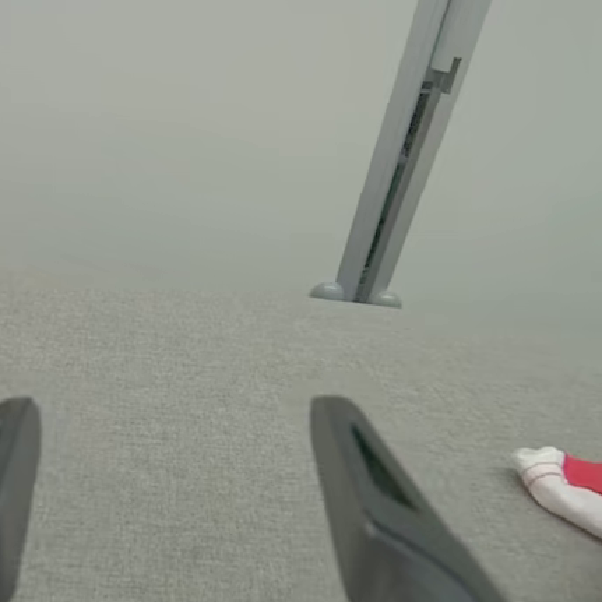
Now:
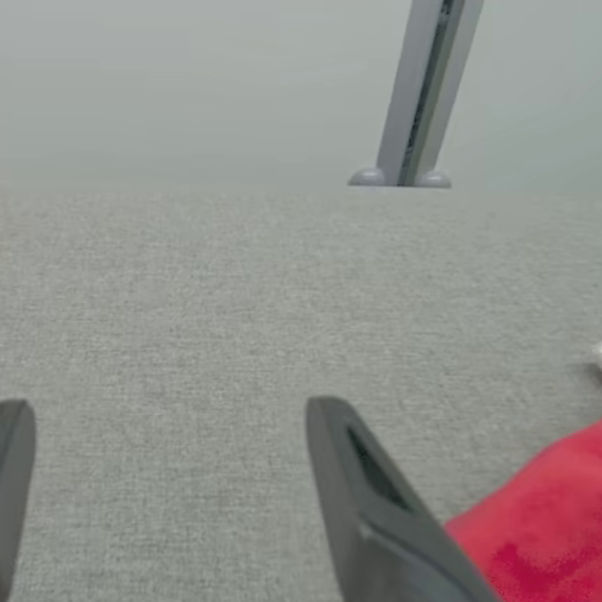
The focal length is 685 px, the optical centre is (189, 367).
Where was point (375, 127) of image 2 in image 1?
[337, 246]
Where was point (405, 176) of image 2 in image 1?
[361, 293]
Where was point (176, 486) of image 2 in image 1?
[157, 540]
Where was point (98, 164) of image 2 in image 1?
[82, 251]
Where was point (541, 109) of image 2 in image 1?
[484, 246]
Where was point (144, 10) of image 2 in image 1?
[141, 122]
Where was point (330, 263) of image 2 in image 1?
[295, 363]
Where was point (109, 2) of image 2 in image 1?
[110, 111]
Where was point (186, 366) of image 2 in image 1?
[168, 440]
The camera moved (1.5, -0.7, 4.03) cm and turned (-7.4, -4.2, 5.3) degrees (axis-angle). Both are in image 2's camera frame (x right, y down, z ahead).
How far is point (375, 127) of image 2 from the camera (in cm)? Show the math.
In image 1: (337, 246)
Lens distortion: small
Corrected for the turn = (337, 246) rotated by (7.4, 4.2, -5.3) degrees = (380, 133)
Disparity in y = 133 - 127 = 6 px, too small to triangulate
Depth by eye ~ 73.3 cm
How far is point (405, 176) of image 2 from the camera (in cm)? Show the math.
In image 1: (361, 293)
Lens distortion: small
Corrected for the turn = (361, 293) rotated by (7.4, 4.2, -5.3) degrees = (408, 180)
Disparity in y = 180 - 176 = 4 px, too small to triangulate
Depth by eye ~ 79.2 cm
